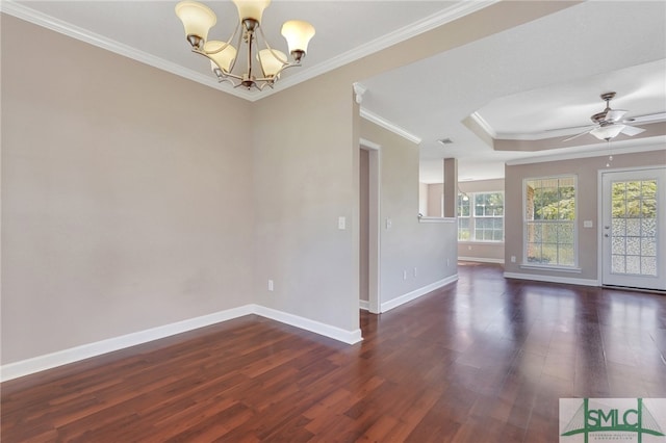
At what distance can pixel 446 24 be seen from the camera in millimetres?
2303

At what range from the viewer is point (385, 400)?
197 cm

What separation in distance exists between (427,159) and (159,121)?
198 inches

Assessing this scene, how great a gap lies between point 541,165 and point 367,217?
4559mm

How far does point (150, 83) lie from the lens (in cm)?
297

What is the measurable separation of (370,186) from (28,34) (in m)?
3.43

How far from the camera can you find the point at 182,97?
3.21 meters

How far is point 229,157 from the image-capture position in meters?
3.62

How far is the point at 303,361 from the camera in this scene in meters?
2.54

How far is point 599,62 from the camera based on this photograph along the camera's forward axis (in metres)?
2.46

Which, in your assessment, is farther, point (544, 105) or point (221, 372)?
point (544, 105)

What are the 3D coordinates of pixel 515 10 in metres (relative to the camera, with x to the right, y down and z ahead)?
(1.23, -1.41, 2.02)

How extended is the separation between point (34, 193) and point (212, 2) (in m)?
2.01

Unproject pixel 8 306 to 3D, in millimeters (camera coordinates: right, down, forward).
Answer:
(-2410, 631, 2238)

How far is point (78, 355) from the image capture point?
253 centimetres

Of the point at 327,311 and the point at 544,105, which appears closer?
the point at 327,311

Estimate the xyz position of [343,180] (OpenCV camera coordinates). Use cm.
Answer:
(11, -40, 296)

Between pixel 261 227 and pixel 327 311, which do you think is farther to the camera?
pixel 261 227

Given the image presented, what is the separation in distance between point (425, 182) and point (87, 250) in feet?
31.7

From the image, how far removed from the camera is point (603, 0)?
178cm

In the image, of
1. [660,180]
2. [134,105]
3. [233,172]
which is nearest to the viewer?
[134,105]

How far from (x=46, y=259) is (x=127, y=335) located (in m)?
0.94

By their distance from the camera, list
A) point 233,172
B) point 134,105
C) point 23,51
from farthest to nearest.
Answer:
point 233,172 > point 134,105 > point 23,51
